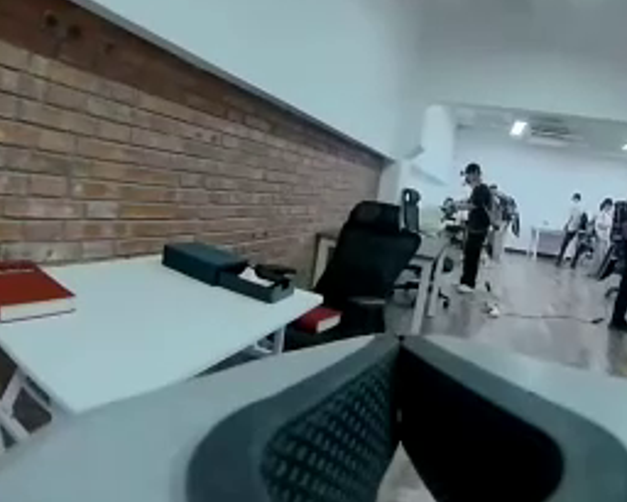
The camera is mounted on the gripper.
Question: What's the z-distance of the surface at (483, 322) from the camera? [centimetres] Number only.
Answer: 343.5

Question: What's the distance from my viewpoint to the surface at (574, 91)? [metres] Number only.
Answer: 2.715

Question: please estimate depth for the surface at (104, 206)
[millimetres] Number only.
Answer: 1092

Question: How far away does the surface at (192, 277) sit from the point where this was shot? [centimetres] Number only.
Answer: 118.6

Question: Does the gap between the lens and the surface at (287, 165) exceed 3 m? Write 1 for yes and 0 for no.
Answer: 0

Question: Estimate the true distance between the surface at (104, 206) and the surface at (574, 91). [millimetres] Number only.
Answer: 3743

